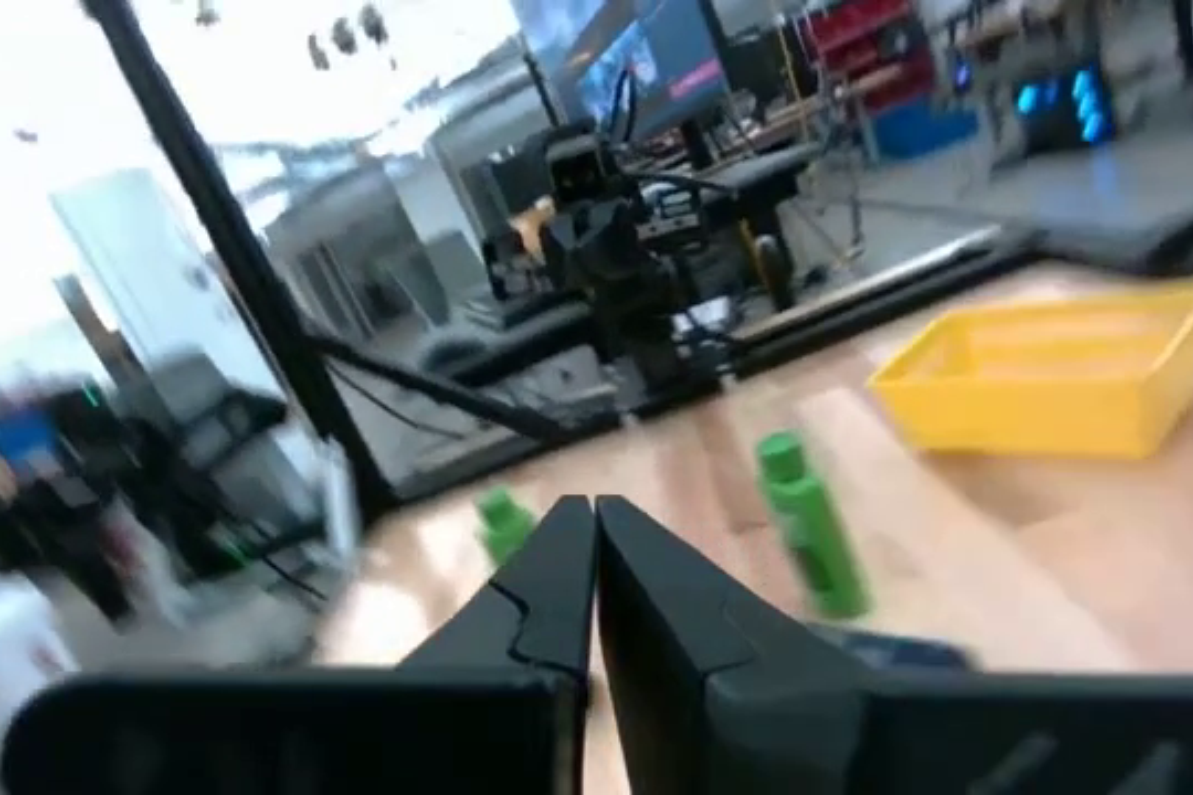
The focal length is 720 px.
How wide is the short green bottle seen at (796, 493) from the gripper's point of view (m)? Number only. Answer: 0.027
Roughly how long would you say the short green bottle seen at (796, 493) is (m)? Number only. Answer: 0.102
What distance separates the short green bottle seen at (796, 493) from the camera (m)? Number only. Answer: 0.346
